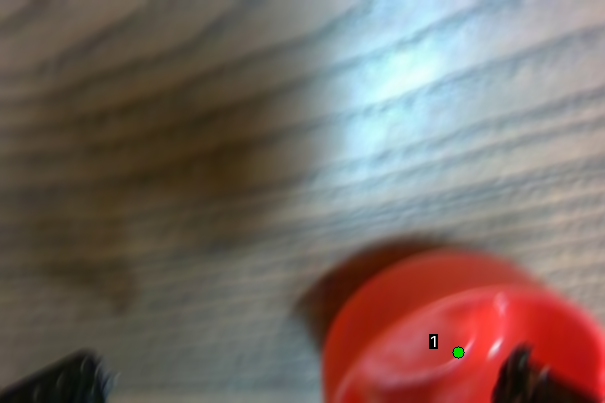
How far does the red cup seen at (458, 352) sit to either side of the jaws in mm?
Around 44 mm right.
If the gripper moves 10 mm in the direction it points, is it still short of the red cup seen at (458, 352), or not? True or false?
True
